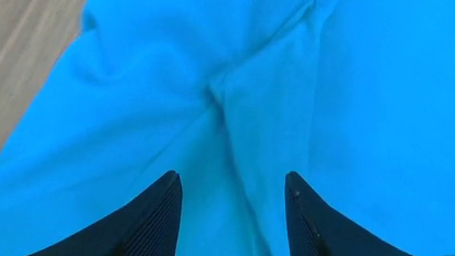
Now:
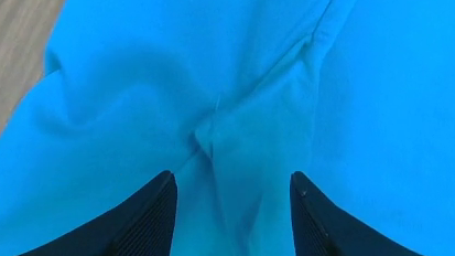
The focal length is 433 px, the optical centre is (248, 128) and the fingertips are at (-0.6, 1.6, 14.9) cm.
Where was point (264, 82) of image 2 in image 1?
[271, 43]
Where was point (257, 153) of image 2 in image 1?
[264, 107]
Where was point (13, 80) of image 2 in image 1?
[55, 39]
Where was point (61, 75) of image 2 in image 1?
[96, 34]
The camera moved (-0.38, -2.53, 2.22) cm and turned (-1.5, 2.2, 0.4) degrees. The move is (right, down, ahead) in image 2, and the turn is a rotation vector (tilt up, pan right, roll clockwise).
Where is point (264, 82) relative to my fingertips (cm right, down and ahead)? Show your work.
In image 1: (271, 43)
Lens distortion: small
Without the rotation = (271, 43) rotated by (1.5, -2.2, -0.4) degrees = (254, 31)
Shift in y = 31 - 82 = -51 px
Pixels from centre = 31 - 128 = -97 px
Depth = (focal length × move down - pixels from centre × move ahead) / shift = (433 × (-2.53) - (-97) × 2.22) / (-51) = (-1095.49 - (-215.34)) / (-51) = -880.15 / (-51) = 17.3 cm
Right of the camera = (x - centre x) × depth / focal length = (264 - 248) × 17.3 / 433 = 0.6 cm
Down from the camera = (y - centre y) × depth / focal length = (82 - 128) × 17.3 / 433 = -1.8 cm
From the fingertips = (right, down, depth) - fingertips = (0.6, -1.8, 17.3) - (-0.6, 1.6, 14.9) = (1.2, -3.4, 2.4) cm
If I closed now, would that point be between the fingertips? no
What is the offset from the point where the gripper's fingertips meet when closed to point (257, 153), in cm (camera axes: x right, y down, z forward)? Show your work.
In image 1: (264, 107)
Lens distortion: small
Without the rotation = (264, 107) rotated by (1.5, -2.2, -0.4) degrees = (247, 96)
Shift in y = 96 - 153 = -57 px
Pixels from centre = 96 - 128 = -32 px
Depth = (focal length × move down - pixels from centre × move ahead) / shift = (433 × (-2.53) - (-32) × 2.22) / (-57) = (-1095.49 - (-71.04)) / (-57) = -1024.45 / (-57) = 18.0 cm
Right of the camera = (x - centre x) × depth / focal length = (257 - 248) × 18.0 / 433 = 0.4 cm
Down from the camera = (y - centre y) × depth / focal length = (153 - 128) × 18.0 / 433 = 1.0 cm
From the fingertips = (right, down, depth) - fingertips = (0.4, 1.0, 18.0) - (-0.6, 1.6, 14.9) = (1.0, -0.6, 3.1) cm
If I closed now, would that point be between the fingertips? no
